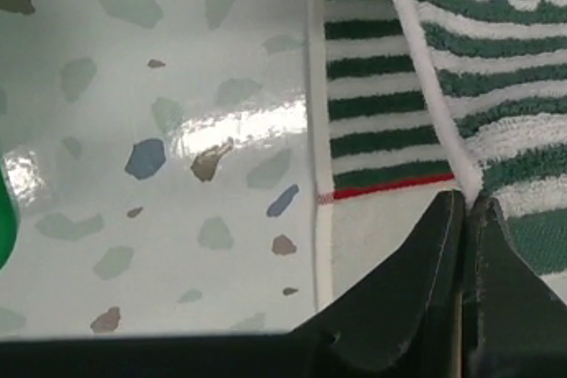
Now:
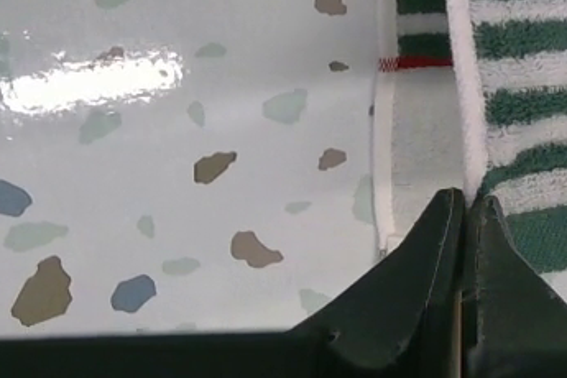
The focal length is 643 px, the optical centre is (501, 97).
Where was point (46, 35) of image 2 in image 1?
[57, 307]
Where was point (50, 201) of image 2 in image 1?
out of view
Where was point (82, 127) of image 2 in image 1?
hidden
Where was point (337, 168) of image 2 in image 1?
hidden
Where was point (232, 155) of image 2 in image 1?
hidden
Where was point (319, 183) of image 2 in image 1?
out of view
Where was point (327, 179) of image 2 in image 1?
hidden
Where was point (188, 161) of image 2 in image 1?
out of view
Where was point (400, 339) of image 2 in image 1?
on the gripper
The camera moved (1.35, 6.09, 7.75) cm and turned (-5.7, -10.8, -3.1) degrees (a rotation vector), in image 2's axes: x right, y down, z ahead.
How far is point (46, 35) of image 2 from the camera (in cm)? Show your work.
In image 1: (57, 307)
Lens distortion: too large to triangulate
Estimated depth ≈ 18.0 cm
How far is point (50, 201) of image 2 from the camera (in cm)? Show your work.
In image 1: out of view, so can't triangulate
Estimated depth ≈ 19.6 cm
